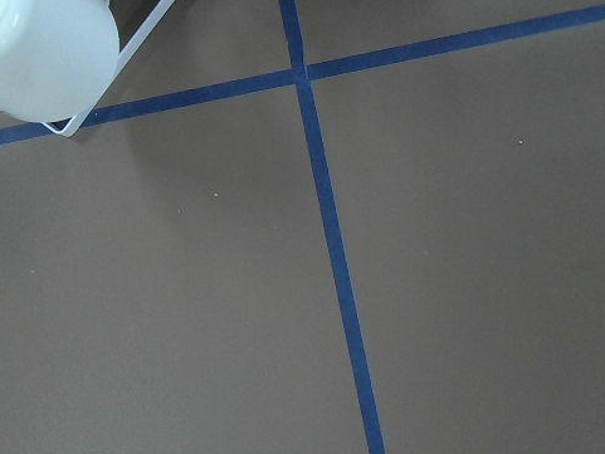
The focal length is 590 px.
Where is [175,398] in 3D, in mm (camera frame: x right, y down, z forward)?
(-82, 110, 374)

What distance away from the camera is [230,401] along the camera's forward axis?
1.229 feet

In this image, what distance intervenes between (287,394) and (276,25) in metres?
0.234

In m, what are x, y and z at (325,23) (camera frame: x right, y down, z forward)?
(0.014, -0.128, 0.368)

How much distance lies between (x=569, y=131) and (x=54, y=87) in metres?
0.300

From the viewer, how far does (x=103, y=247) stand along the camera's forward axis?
371 mm

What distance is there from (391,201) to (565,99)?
12.5cm

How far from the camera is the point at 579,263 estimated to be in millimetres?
374

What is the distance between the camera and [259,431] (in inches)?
14.78

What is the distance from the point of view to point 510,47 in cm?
36.9

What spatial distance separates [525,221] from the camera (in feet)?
1.224

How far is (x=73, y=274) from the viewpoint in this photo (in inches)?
14.61

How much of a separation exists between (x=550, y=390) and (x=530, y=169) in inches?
5.52

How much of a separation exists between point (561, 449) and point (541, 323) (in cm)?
8.1

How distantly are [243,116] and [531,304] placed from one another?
21.7 centimetres

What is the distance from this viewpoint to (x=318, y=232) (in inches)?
14.65

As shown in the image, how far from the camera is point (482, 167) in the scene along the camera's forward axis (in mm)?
372

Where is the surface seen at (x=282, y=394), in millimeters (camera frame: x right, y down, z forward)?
(-13, 107, 375)
